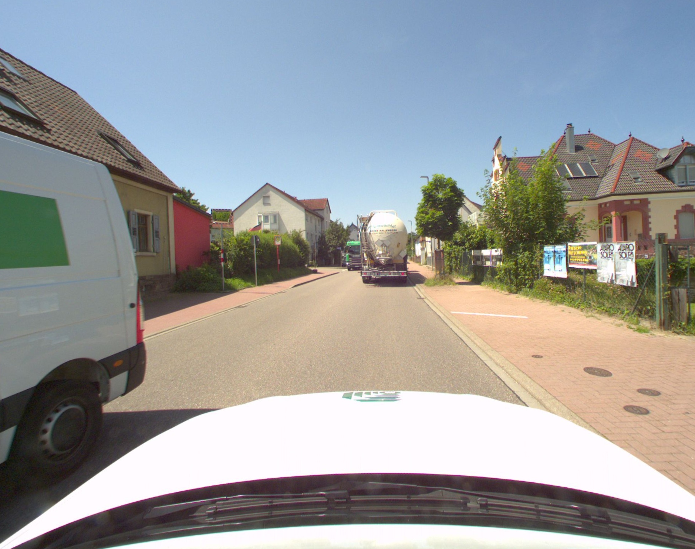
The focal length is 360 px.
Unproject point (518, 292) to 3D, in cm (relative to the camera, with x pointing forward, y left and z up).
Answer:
(1193, -580, -61)

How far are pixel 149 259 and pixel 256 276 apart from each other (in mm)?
16342

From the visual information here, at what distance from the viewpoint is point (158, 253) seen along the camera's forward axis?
387cm

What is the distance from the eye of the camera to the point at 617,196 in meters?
26.6

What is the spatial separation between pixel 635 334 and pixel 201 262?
19476 millimetres

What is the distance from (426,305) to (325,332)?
481 centimetres

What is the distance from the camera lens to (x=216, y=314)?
11317mm

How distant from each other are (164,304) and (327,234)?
49132mm

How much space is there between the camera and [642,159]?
28.0 metres

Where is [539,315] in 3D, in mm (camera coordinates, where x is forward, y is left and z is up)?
(8008, -4383, -915)

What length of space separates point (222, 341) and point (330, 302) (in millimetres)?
5556

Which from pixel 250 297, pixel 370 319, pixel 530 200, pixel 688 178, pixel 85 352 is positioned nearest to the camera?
pixel 85 352

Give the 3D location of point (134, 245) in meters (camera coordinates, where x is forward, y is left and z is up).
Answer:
(3.61, 2.07, 0.28)

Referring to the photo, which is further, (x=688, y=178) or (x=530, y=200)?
(x=688, y=178)

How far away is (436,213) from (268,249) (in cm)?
1276

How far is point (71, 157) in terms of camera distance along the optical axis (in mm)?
3087

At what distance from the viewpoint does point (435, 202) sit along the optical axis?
1622 cm

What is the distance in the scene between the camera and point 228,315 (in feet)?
35.9

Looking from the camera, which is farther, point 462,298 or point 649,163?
point 649,163

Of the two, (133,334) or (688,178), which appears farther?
(688,178)

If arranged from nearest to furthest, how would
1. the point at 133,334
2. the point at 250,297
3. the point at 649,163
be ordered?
the point at 133,334 < the point at 250,297 < the point at 649,163

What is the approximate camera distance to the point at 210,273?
1814cm

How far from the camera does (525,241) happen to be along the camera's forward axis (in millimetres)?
11838
